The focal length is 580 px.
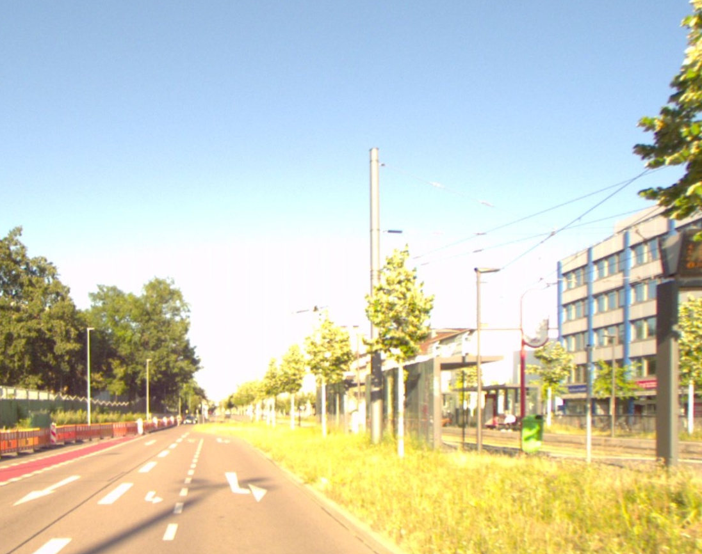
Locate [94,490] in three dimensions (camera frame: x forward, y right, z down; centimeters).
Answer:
(1139, -553, 453)

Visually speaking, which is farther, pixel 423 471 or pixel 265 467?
pixel 265 467

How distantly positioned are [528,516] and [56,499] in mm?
8343

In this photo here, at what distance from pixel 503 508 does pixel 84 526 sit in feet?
19.6

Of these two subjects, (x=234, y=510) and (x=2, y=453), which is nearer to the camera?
(x=234, y=510)

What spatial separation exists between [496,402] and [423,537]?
115 ft

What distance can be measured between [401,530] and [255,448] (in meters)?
16.8

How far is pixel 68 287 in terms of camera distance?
56086 mm

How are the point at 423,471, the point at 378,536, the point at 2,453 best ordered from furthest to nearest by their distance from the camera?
1. the point at 2,453
2. the point at 423,471
3. the point at 378,536

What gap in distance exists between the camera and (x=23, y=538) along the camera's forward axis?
657cm

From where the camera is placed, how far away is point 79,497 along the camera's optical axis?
10323 millimetres

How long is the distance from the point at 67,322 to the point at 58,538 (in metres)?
56.7

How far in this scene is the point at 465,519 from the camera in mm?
7797

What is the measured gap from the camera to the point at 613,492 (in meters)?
8.94

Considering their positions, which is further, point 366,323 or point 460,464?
point 366,323

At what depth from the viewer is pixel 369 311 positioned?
1614cm

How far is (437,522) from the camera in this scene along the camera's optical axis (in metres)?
7.38

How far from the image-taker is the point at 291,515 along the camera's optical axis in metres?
8.82

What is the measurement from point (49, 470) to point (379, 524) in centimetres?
1282

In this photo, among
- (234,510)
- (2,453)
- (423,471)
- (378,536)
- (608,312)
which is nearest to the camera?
(378,536)

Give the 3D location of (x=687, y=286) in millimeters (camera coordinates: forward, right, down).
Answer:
(9714, 4277, 299)

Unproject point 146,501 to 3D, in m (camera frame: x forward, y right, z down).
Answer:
(9.84, -3.69, 4.07)

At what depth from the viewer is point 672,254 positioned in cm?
990
